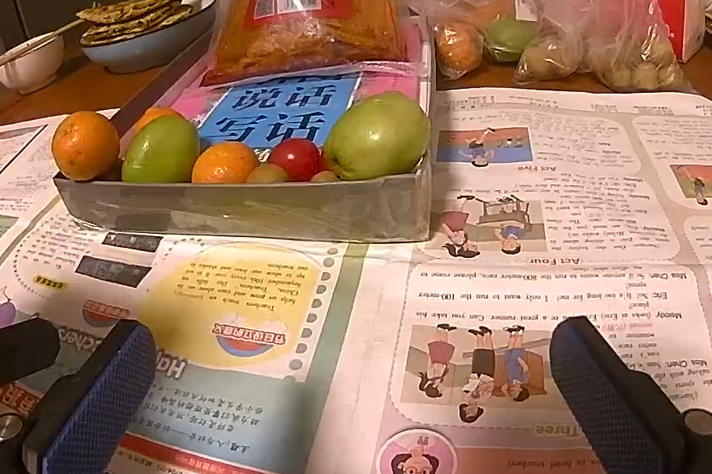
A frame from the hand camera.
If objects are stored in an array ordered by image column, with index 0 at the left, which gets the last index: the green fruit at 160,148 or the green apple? the green apple
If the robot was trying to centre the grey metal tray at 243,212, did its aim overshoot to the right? yes
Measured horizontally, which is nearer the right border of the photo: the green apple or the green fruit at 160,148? the green apple
